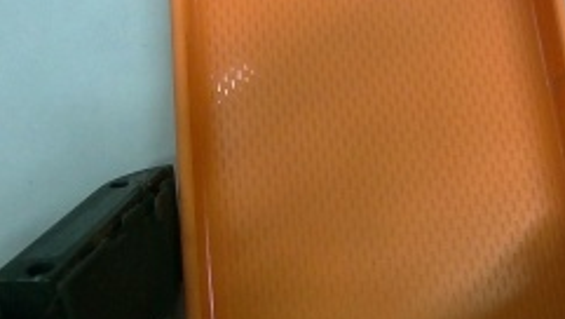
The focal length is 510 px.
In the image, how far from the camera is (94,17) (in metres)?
0.114

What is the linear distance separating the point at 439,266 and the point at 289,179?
0.030 metres

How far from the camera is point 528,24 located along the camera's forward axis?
9.1cm

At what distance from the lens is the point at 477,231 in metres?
0.085

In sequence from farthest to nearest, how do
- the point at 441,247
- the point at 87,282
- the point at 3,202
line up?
the point at 3,202 → the point at 441,247 → the point at 87,282

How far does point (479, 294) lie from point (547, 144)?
2.9 centimetres

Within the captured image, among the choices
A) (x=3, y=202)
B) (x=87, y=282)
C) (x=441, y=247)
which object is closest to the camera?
(x=87, y=282)

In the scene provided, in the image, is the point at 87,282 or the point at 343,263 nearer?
the point at 87,282

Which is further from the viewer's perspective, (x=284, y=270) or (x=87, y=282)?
(x=284, y=270)

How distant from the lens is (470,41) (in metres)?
0.093

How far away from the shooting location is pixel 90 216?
7.5 centimetres

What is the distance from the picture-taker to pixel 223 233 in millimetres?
90

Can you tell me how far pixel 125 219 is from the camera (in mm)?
75

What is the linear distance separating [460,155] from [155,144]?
0.181 feet

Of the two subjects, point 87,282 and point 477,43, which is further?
point 477,43

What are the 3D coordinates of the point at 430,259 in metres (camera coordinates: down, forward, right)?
(0.017, 0.085, 0.026)

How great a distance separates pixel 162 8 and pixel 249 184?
0.043 metres

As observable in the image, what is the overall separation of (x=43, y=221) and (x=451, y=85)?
0.271 ft

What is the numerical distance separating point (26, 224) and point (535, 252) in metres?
0.096

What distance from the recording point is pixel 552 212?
0.083 metres

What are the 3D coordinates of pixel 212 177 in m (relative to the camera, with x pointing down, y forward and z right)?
(0.003, 0.093, -0.012)

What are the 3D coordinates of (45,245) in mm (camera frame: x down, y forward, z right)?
(11, 70, -31)

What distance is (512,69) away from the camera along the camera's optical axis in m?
0.090
